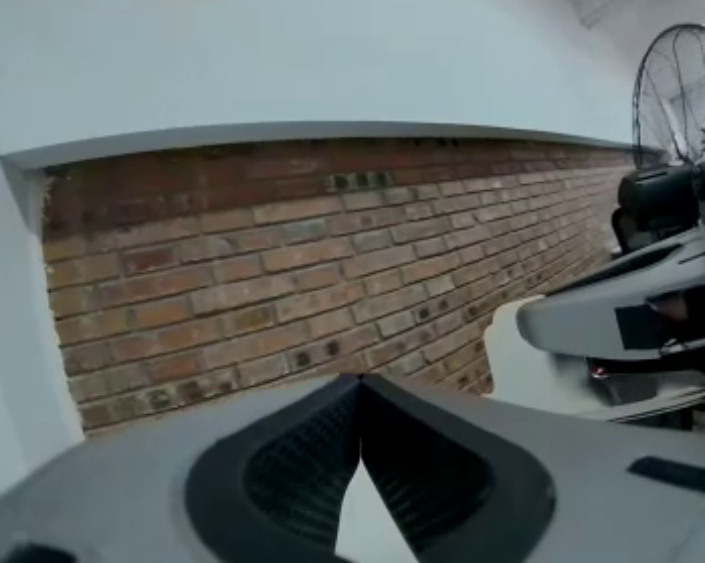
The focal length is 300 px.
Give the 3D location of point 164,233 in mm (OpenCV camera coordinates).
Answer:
(-417, -96, 608)

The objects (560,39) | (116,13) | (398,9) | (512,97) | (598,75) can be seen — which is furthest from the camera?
(598,75)

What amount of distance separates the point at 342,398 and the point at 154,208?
69.4cm

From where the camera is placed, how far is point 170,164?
615 millimetres

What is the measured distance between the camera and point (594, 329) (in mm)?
112

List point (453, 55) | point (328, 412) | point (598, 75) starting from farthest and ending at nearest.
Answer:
point (598, 75) > point (453, 55) > point (328, 412)

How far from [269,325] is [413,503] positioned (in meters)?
0.65

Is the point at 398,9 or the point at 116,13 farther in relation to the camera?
the point at 398,9

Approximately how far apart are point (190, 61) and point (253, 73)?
0.14 metres

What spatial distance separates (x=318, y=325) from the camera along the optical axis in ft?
2.45

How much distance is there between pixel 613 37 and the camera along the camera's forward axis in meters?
2.49

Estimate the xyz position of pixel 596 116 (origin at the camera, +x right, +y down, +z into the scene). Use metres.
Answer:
(1.636, -1.035, 1.489)

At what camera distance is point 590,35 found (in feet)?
6.62

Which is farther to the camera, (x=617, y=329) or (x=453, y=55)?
(x=453, y=55)

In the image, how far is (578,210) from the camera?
139.9 cm

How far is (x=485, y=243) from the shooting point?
1.03m

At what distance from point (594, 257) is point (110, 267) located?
6.747 feet

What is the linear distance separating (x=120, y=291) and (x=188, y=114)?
1.304ft

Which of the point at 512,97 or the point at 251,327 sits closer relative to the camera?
the point at 251,327

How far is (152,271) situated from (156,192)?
179mm

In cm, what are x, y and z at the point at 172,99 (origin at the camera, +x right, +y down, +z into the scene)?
(-36.2, -34.8, 48.4)

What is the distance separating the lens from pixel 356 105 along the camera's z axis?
668 millimetres

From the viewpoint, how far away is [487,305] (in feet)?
3.29
